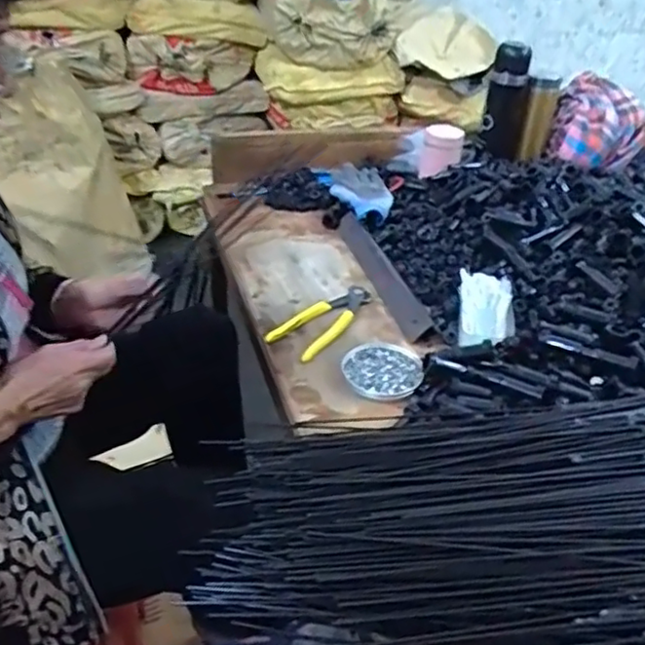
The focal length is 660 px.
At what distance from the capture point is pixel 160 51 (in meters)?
2.09

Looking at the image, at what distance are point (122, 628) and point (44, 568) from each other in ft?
1.82

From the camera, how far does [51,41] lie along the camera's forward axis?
6.221 ft

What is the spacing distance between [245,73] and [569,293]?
5.574 feet

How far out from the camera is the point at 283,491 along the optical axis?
0.55 m

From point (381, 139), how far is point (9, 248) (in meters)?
0.69

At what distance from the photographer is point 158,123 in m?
2.19

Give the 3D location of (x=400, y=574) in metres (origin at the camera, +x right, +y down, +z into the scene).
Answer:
(0.058, 0.185, 0.483)

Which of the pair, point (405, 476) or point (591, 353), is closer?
point (405, 476)

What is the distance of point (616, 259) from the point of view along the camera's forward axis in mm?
815

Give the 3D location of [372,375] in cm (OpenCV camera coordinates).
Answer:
(5.6, 5.9, 73.2)

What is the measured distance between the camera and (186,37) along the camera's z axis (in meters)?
2.14

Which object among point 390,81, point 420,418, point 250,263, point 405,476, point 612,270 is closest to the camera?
point 405,476

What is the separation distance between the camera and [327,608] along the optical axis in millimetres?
477

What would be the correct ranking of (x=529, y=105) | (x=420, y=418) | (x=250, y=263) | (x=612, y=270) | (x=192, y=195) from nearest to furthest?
(x=420, y=418)
(x=612, y=270)
(x=250, y=263)
(x=529, y=105)
(x=192, y=195)

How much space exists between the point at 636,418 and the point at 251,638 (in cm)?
38.4

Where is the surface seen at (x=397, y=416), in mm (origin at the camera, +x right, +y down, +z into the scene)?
(76, 96, 668)

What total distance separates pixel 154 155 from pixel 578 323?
1779 mm

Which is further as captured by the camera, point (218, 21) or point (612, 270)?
point (218, 21)

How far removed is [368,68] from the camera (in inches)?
79.04

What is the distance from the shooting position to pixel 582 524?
505 mm

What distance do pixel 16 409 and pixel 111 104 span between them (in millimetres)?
1702

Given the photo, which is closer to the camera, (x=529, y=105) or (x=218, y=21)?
(x=529, y=105)
